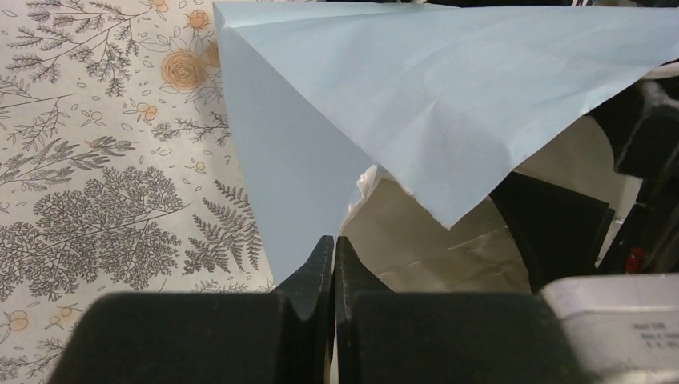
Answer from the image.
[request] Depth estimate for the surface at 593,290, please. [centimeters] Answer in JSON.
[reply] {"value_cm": 7.4}
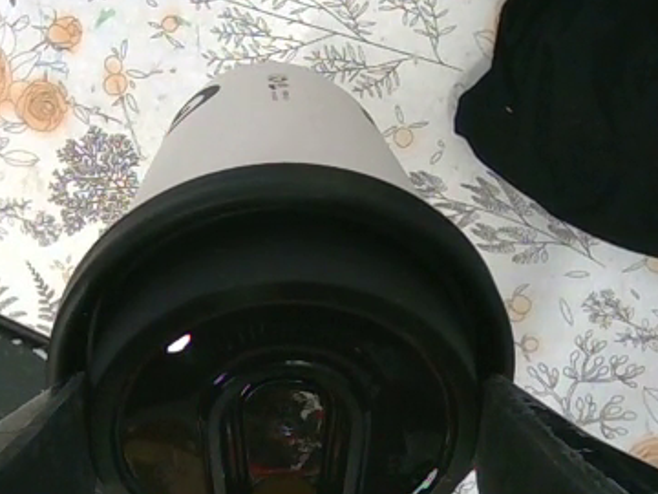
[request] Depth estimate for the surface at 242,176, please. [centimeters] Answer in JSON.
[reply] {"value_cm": 13.0}
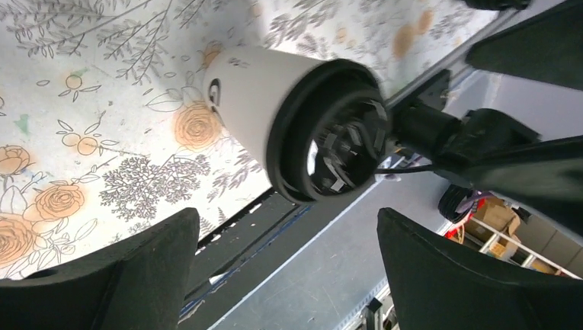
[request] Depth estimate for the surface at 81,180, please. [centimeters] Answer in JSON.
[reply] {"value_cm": 22.0}
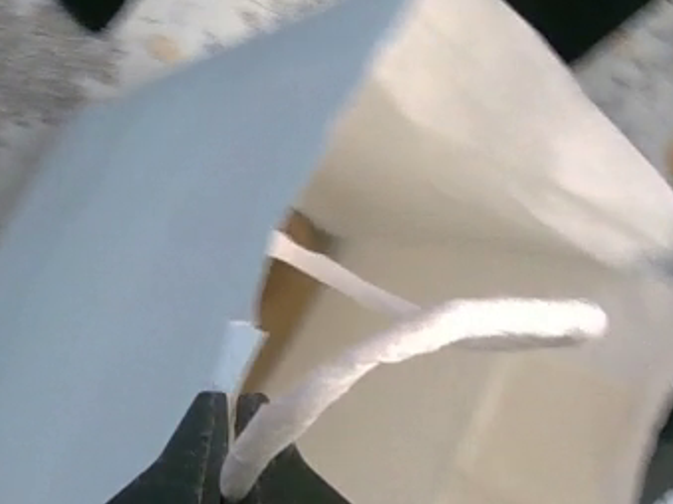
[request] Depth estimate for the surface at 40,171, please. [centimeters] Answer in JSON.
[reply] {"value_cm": 39.6}
